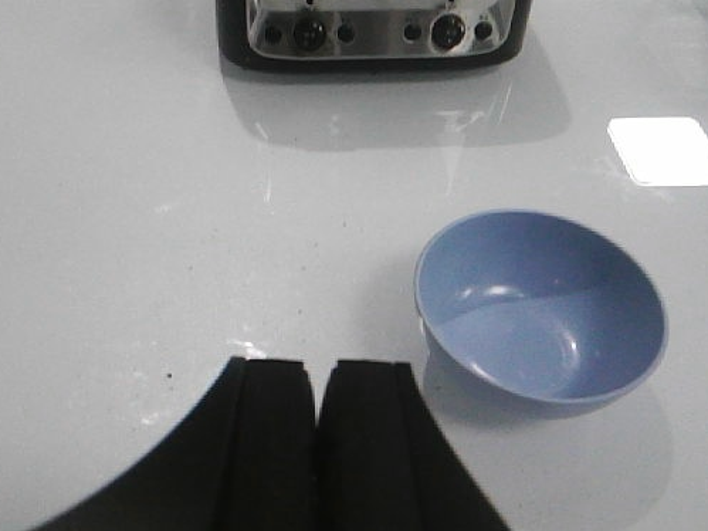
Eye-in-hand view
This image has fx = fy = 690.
- Which is the more faraway one, point <691, 442> or point <477, 53>?
= point <477, 53>
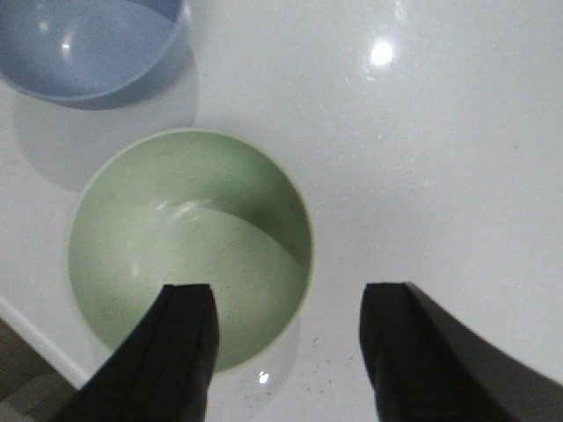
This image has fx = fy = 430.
- Which is the more faraway one, point <325, 258> or point <397, 345>?
= point <325, 258>
